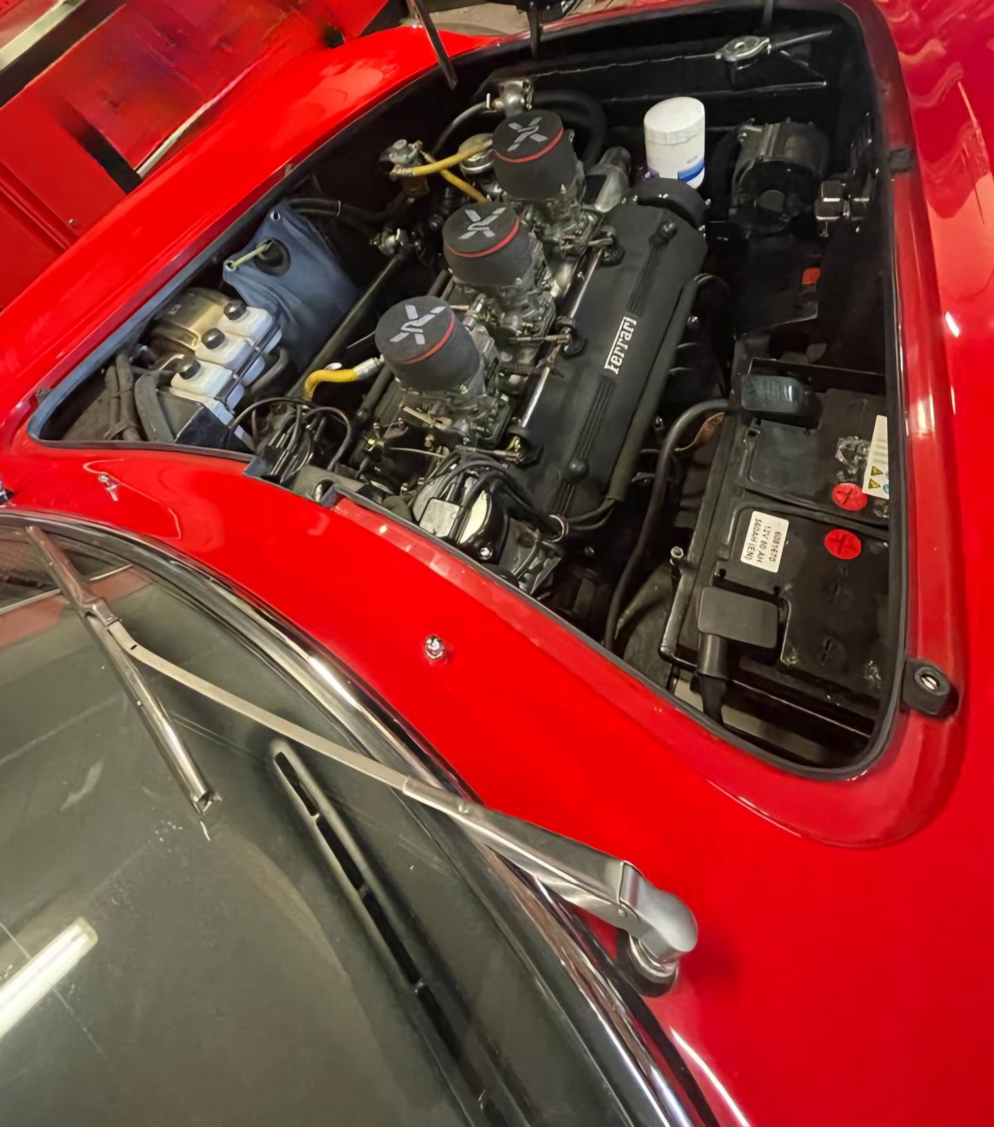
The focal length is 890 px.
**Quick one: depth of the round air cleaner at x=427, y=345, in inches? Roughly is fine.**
approx. 33 inches

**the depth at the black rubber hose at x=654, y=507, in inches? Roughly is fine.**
approx. 36 inches

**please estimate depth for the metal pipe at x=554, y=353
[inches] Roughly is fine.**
approx. 38 inches

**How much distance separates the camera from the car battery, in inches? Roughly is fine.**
approx. 30 inches

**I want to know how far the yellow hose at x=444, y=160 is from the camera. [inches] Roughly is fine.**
approx. 43 inches

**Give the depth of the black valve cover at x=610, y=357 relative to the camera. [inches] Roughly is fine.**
approx. 39 inches

